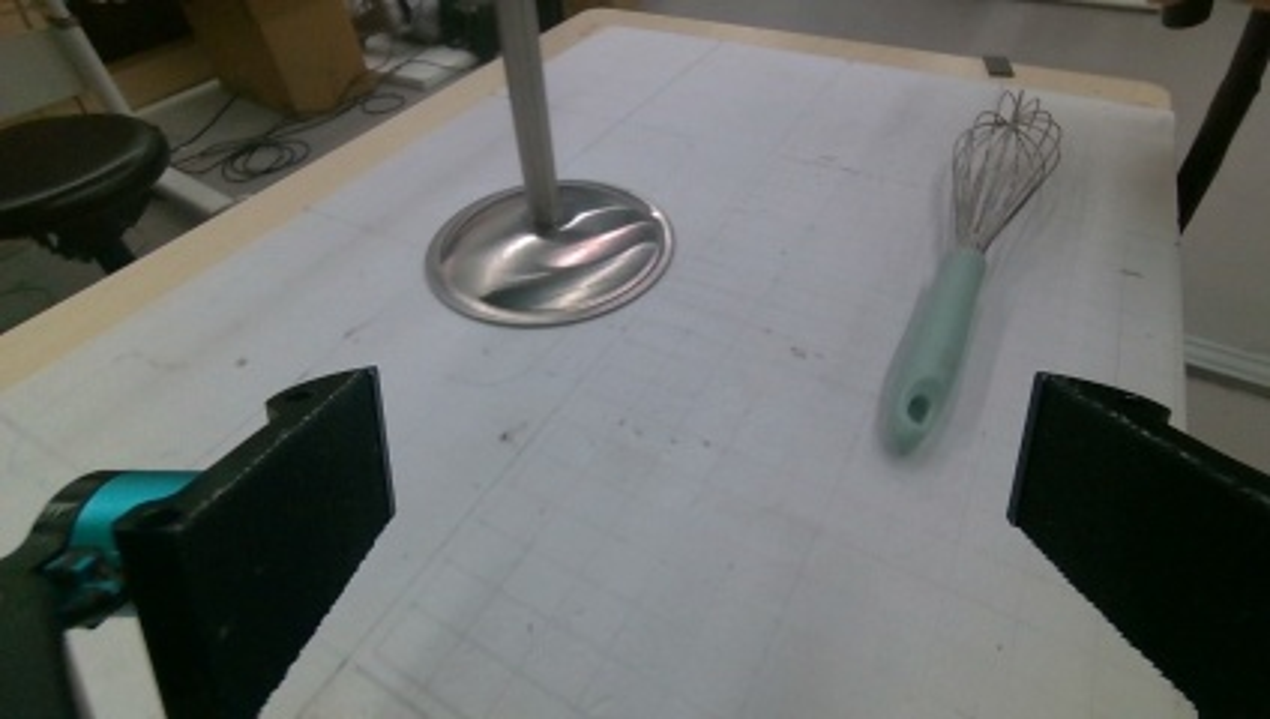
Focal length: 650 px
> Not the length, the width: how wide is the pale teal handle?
The estimated width of the pale teal handle is 26 mm.
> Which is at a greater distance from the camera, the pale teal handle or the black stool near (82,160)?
Between the pale teal handle and the black stool near (82,160), the more distant from the lens is the black stool.
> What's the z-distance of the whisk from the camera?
The distance from the camera to the whisk comes out to 461 mm.
